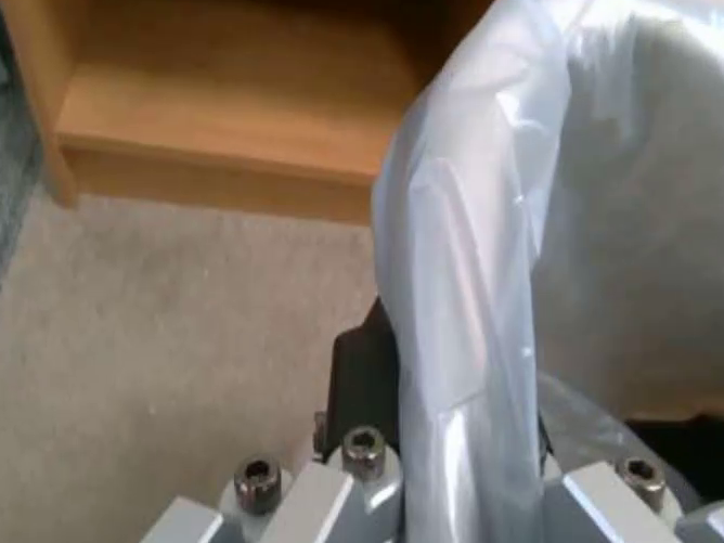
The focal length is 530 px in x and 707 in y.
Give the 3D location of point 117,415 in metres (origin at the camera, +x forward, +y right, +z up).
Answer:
(0.420, -0.194, -0.086)

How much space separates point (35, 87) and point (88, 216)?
10.2 cm

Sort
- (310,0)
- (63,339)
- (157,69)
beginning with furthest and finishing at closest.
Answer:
(310,0)
(157,69)
(63,339)

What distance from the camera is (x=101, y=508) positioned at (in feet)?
1.267

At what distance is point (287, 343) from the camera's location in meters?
0.478

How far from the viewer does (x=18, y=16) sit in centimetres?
39.0

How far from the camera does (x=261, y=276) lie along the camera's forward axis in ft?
1.653

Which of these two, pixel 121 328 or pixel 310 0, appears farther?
pixel 310 0

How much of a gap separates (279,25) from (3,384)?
14.33 inches

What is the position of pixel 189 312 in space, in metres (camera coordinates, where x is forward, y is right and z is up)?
(0.473, -0.153, -0.028)

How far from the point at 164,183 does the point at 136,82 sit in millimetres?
72

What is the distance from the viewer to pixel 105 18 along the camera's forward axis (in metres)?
0.527

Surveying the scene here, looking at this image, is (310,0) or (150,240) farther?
(310,0)

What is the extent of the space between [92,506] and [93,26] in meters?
0.338

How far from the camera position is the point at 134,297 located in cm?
47.0

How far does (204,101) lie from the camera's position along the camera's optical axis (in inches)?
19.70

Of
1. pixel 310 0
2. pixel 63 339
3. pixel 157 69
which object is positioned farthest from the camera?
pixel 310 0

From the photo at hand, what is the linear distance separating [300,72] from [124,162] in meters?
0.182

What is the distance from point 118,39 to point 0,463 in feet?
0.992

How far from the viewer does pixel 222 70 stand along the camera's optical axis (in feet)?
1.728

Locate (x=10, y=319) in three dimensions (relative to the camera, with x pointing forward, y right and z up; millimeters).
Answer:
(442, -292, -30)

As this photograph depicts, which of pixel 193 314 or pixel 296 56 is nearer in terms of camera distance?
pixel 193 314

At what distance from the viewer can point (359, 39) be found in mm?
594
